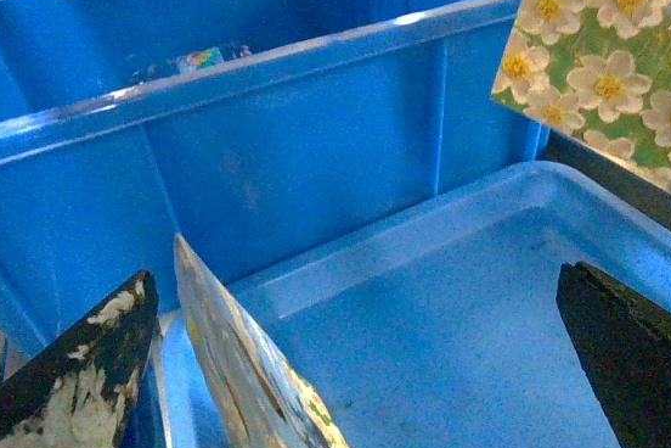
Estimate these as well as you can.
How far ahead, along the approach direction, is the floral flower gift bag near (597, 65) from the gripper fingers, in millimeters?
133 millimeters
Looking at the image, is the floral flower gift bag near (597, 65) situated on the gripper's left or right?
right
